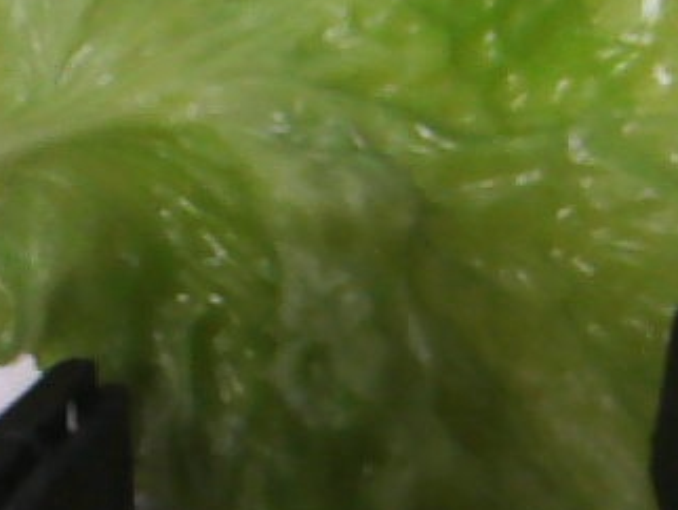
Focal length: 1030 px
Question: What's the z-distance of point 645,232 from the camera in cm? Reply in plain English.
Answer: Approximately 13.0 centimeters.

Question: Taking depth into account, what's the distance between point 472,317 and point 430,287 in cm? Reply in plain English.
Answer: I'd say 0.6 centimeters.

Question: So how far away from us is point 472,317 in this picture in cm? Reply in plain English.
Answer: About 12.6 centimeters from the camera.

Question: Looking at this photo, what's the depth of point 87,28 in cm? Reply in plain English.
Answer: Roughly 12.7 centimeters from the viewpoint.

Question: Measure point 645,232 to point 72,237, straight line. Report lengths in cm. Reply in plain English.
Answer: Roughly 7.0 centimeters in a straight line.

